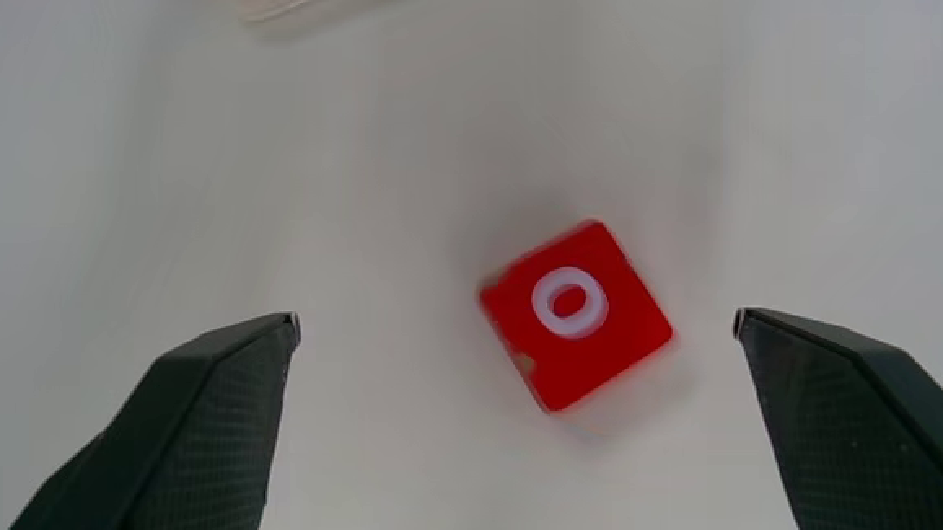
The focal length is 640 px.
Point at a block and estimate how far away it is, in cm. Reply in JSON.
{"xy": [575, 313], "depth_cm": 13.7}
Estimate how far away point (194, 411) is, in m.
0.068
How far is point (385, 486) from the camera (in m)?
0.148
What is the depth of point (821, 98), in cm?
17.1
